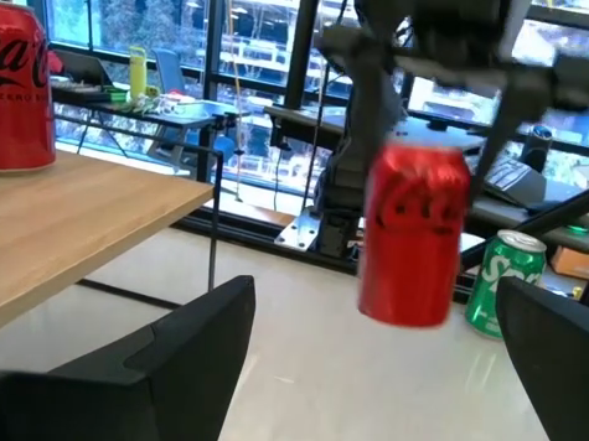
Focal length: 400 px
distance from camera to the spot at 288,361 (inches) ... 15.3
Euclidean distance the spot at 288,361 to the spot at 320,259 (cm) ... 20.6
